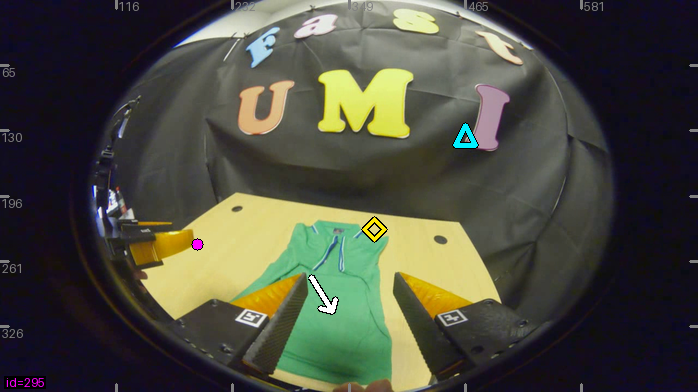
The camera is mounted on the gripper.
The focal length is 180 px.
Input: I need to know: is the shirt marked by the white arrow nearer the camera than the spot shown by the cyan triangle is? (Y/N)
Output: Y
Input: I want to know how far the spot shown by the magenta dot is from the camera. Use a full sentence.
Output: Measured from the camera, the spot shown by the magenta dot is 43.5 cm away.
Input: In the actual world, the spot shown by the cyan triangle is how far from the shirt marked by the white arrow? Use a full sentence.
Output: distance from the spot shown by the cyan triangle to the shirt marked by the white arrow is roughly 74.5 cm
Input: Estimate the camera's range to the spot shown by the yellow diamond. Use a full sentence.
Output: Measured from the camera, the spot shown by the yellow diamond is 60.6 cm away.
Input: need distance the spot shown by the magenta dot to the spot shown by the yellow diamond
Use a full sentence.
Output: The straight-line distance between the spot shown by the magenta dot and the spot shown by the yellow diamond is 62.7 cm.
